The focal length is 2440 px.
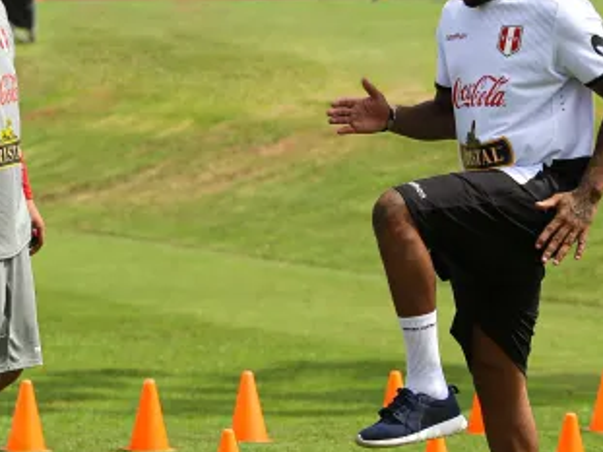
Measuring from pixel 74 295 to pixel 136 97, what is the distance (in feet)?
49.2

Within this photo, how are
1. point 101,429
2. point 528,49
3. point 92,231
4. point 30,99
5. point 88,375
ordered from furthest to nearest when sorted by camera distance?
1. point 30,99
2. point 92,231
3. point 88,375
4. point 101,429
5. point 528,49

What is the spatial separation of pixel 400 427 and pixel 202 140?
23.4 meters

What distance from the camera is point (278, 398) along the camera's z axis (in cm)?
1428

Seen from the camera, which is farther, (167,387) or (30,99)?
(30,99)

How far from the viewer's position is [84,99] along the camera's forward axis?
34723mm

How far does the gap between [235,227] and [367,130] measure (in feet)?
56.2

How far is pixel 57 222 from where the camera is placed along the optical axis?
27.1 meters

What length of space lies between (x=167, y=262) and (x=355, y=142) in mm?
6841

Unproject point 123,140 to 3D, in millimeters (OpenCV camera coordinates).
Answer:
(-2345, -1122, 32009)

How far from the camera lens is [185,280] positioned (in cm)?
2128

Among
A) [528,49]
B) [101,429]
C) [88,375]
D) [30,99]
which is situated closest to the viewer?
[528,49]

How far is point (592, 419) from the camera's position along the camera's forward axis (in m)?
13.0

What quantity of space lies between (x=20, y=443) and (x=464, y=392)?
3.99 m

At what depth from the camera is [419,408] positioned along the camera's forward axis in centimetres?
811

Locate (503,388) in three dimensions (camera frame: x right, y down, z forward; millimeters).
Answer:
(703, 568, 8501)

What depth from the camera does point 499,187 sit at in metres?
8.22

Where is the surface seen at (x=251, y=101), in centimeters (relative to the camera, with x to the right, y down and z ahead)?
(-70, -172, 3374)

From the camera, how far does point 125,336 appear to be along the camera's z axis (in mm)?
17469

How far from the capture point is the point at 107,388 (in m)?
14.7

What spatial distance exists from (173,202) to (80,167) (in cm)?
317

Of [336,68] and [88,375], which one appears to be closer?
[88,375]

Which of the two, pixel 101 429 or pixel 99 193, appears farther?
pixel 99 193
